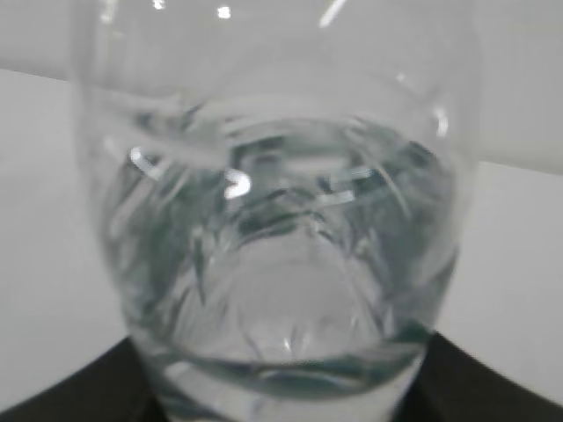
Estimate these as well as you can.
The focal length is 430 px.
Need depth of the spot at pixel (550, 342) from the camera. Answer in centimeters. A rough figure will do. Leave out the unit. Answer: 25
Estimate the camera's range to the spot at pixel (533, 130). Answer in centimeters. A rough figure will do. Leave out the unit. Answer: 39
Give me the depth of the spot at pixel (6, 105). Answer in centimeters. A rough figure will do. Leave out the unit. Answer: 51
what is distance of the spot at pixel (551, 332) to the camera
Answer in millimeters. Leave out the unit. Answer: 257
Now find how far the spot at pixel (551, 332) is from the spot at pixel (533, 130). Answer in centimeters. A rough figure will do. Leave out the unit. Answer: 20
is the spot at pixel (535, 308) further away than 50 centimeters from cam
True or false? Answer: False.
